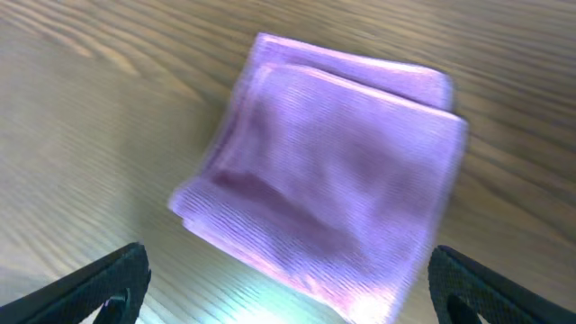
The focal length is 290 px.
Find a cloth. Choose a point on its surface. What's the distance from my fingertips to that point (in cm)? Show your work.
Where the fingertips would meet: pixel (284, 268), depth ≈ 9.5 cm
Cloth: pixel (315, 196), depth ≈ 19.2 cm
Ahead = object depth − fingertip depth = 19.2 − 9.5 = 9.7 cm
Right of the fingertips ≈ 2.0 cm
Down from the fingertips ≈ -1.1 cm
Total distance = √(ahead² + right² + down²) = √(9.7² + 2.0² + (-1.1)²) = 10.0 cm
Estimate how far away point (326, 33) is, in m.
0.232
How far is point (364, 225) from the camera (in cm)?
18.2
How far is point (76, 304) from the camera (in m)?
0.064
